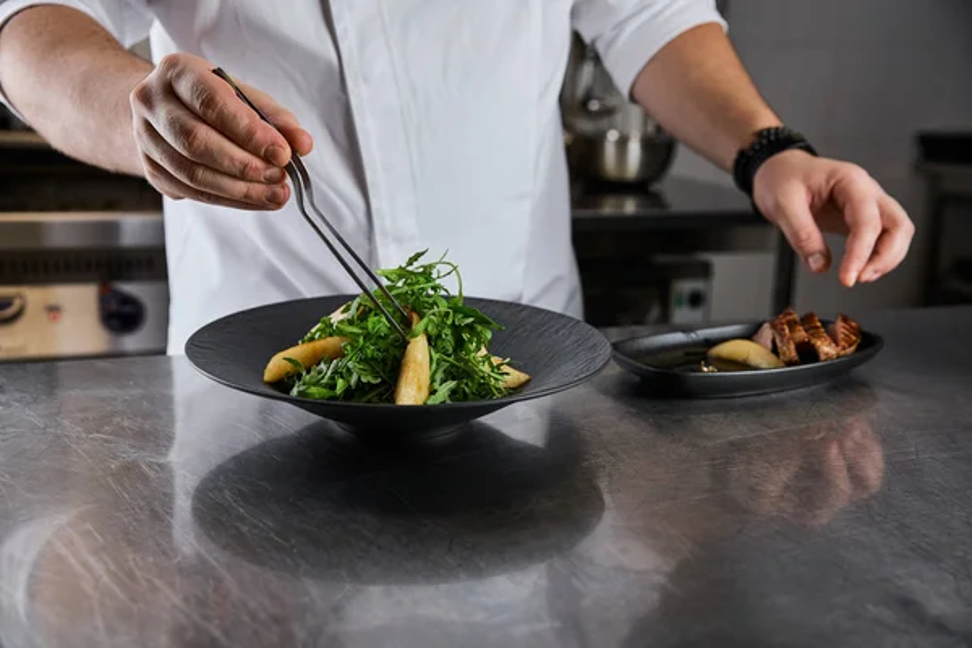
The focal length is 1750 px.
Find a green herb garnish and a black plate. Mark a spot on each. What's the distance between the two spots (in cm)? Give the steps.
Green herb garnish: at (387, 345), depth ≈ 117.9 cm
Black plate: at (290, 321), depth ≈ 132.5 cm
Gap across the image ≈ 8.3 cm
Depth gap = 132.5 - 117.9 = 14.6 cm
Distance = sqrt(gap across the image^2 + depth gap^2) = sqrt(8.3^2 + 14.6^2) = 16.8 cm
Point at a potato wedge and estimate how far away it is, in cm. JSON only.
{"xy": [415, 371], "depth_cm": 113.7}
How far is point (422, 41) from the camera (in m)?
1.58
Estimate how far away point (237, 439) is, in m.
1.21
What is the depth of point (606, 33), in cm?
178.3
